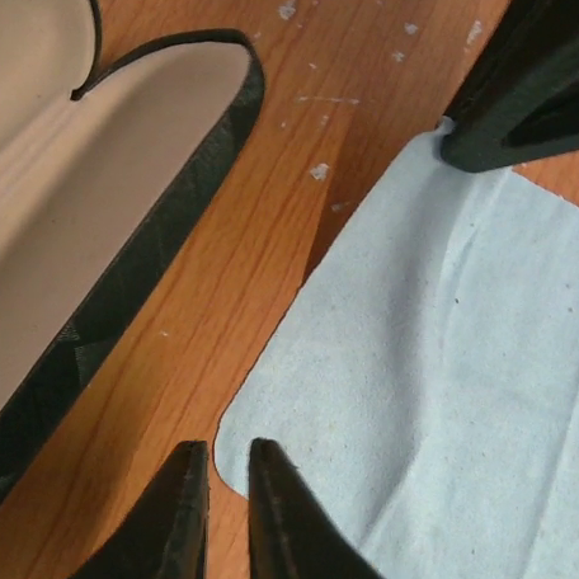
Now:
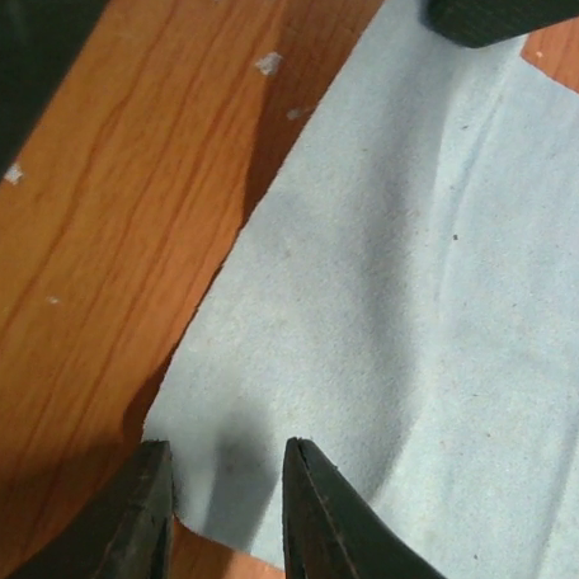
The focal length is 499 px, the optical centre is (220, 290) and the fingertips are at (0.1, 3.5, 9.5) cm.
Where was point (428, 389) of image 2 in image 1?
[435, 414]
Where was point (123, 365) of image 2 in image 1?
[211, 382]
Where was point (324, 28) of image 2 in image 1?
[360, 146]
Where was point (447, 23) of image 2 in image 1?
[453, 159]
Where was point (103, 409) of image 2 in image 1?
[195, 413]
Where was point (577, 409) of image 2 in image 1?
[557, 440]
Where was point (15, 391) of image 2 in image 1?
[136, 396]
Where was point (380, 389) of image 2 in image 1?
[398, 411]
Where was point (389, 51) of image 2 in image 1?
[410, 173]
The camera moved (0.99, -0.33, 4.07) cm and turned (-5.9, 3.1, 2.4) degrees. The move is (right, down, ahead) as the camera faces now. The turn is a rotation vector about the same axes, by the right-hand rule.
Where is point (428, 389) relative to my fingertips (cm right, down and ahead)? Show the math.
Same point in image 1: (435, 414)
Lens distortion: small
With the camera's turn undone = (435, 414) rotated by (5.9, -3.1, -2.4) degrees = (404, 350)
Shift in y = 350 - 389 = -39 px
Pixels from centre = 350 - 290 = 60 px
Depth = (focal length * move down - pixels from centre * move ahead) / shift = (499 * (-0.33) - 60 * 4.07) / (-39) = (-164.67 - 244.2) / (-39) = -408.87 / (-39) = 10.5 cm
Right of the camera = (x - centre x) * depth / focal length = (428 - 220) * 10.5 / 499 = 4.4 cm
Down from the camera = (y - centre y) * depth / focal length = (389 - 290) * 10.5 / 499 = 2.1 cm
Offset = (right, down, depth) - fingertips = (4.4, 2.1, 10.5) - (0.1, 3.5, 9.5) = (4.3, -1.4, 1.0) cm
Would closing now pinch that exact spot? no
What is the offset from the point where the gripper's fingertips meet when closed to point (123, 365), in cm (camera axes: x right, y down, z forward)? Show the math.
Same point in image 1: (211, 382)
Lens distortion: small
With the camera's turn undone = (211, 382) rotated by (5.9, -3.1, -2.4) degrees = (187, 331)
Shift in x = 187 - 123 = 64 px
Pixels from centre = 187 - 220 = -33 px
Depth = (focal length * move right - pixels from centre * move ahead) / shift = (499 * 0.99 - (-33) * 4.07) / 64 = (494.01 - (-134.31)) / 64 = 628.32 / 64 = 9.8 cm
Right of the camera = (x - centre x) * depth / focal length = (123 - 220) * 9.8 / 499 = -1.9 cm
Down from the camera = (y - centre y) * depth / focal length = (365 - 290) * 9.8 / 499 = 1.5 cm
Offset = (right, down, depth) - fingertips = (-1.9, 1.5, 9.8) - (0.1, 3.5, 9.5) = (-2.0, -2.0, 0.3) cm
Would closing now pinch that exact spot? maybe
